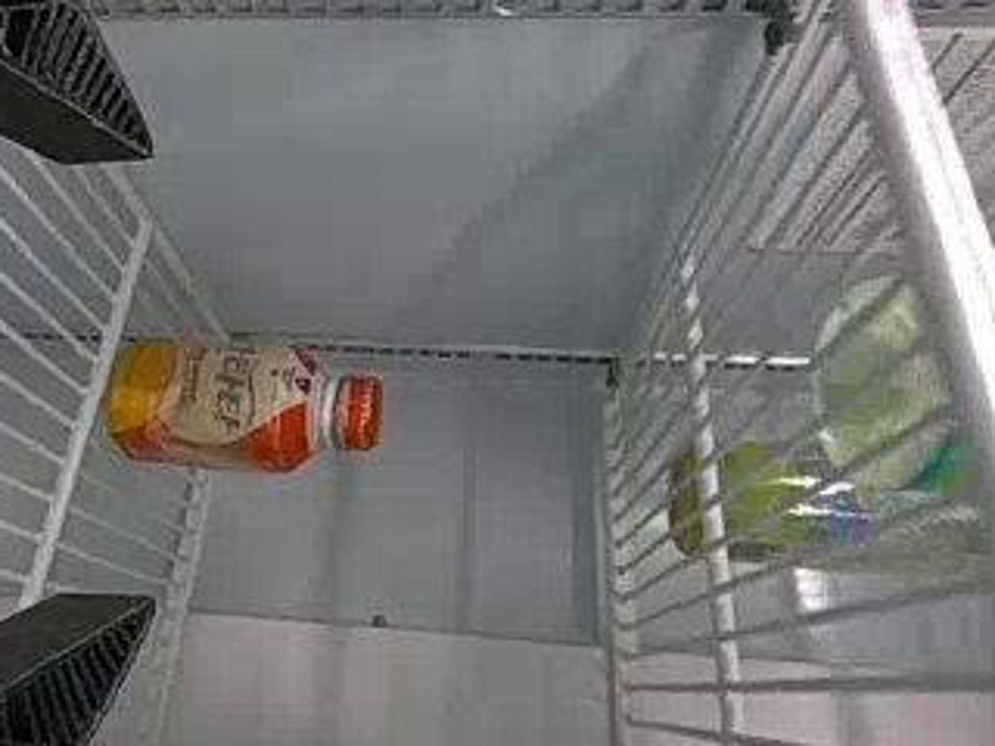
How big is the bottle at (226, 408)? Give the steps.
Real size ~ 12.8 cm
Opposite edges: (109, 402), (380, 416)
Apparent size = sqrt((380 - 109)**2 + (416 - 402)**2) = 271 px
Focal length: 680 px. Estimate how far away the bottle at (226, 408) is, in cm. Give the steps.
Distance = focal length * real size / apparent size = 680 * 12.8 / 271 = 32.1 cm
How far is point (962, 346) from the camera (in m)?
0.129
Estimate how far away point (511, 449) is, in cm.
48.7
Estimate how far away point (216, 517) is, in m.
0.480
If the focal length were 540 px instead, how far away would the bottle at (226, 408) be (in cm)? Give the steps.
Distance = focal length * real size / apparent size = 540 * 12.8 / 271 = 25.5 cm
